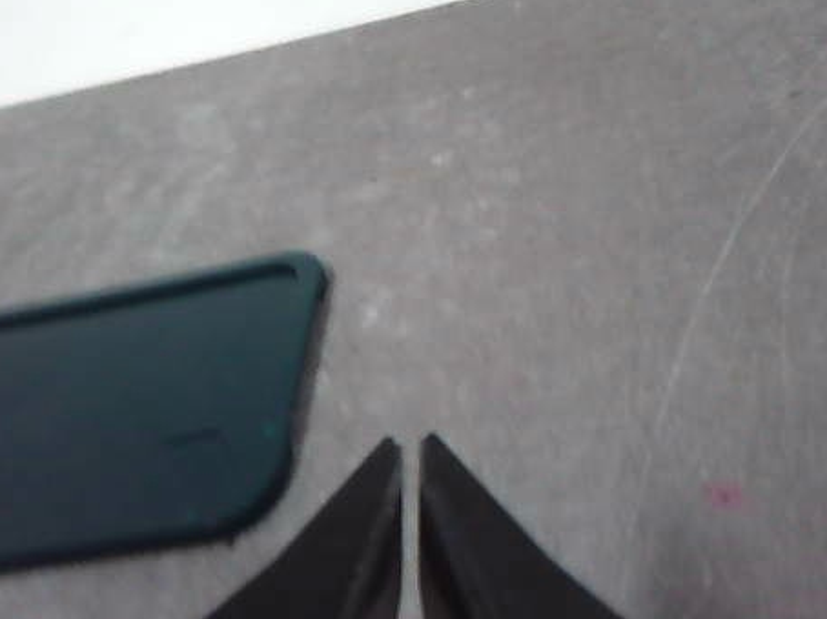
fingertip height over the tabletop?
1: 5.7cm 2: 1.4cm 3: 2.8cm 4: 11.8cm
4
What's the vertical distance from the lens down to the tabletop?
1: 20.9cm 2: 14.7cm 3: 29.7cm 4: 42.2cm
1
